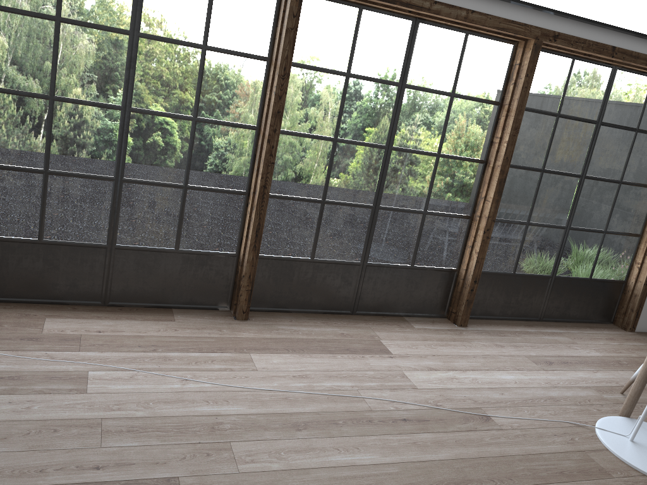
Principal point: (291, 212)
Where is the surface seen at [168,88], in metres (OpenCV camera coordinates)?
(-0.74, -0.75, 3.36)

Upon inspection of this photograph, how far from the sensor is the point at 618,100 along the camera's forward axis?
4.39 m

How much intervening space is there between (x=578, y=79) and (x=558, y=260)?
1.47 m

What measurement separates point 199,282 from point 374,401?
1400 millimetres

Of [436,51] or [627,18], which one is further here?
[627,18]

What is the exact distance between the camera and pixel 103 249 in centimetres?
350

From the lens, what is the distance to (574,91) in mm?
4244

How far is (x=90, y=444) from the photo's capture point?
2.32 m

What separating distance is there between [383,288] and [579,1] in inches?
98.9

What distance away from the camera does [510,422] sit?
3.08m

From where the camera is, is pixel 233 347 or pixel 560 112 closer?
pixel 233 347

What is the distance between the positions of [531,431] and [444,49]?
2.46 metres

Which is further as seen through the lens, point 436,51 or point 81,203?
point 436,51

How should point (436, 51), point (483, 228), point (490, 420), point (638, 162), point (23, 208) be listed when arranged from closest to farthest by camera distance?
1. point (490, 420)
2. point (23, 208)
3. point (436, 51)
4. point (483, 228)
5. point (638, 162)

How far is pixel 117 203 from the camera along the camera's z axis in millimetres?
3445

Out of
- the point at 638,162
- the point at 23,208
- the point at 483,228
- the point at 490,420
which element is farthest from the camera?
the point at 638,162

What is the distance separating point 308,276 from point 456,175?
52.3 inches

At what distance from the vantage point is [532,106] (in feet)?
13.7

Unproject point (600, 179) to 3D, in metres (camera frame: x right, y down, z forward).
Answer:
(2.52, -0.27, 4.54)

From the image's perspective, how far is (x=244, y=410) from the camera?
2.75m

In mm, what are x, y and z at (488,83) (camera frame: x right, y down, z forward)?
(1408, -929, 4003)

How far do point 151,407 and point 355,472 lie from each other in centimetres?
99

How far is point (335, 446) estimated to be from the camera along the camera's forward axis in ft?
8.50
